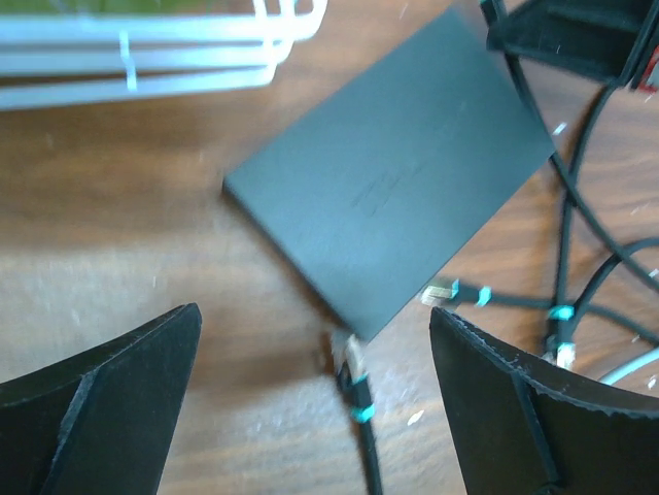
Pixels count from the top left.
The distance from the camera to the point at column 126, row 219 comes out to 0.184 metres.
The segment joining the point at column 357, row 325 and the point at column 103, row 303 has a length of 0.115 metres.
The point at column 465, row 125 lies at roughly 0.215 metres from the camera.
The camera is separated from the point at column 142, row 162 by 0.188 metres.
